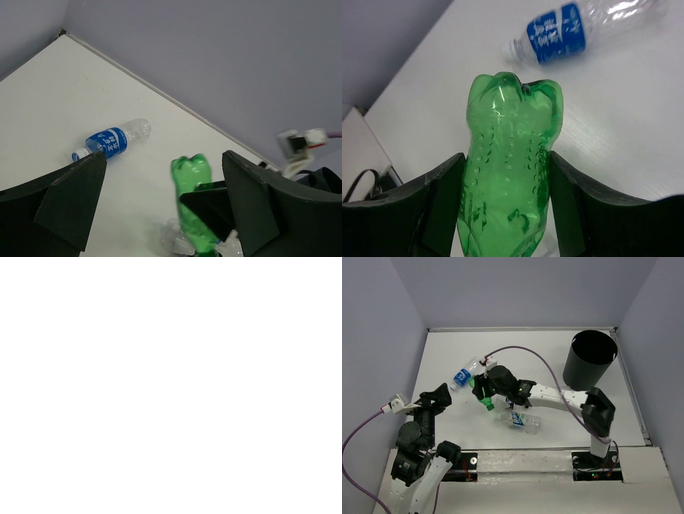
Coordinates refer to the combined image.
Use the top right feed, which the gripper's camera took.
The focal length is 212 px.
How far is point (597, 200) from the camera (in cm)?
6.7
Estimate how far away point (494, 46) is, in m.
0.36
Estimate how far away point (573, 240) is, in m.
0.09
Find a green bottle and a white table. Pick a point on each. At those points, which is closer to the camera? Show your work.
Green bottle: pixel (510, 172), depth: about 10.8 cm
White table: pixel (449, 91), depth: about 37.2 cm
Depths: 10.8 < 37.2
Closer: green bottle
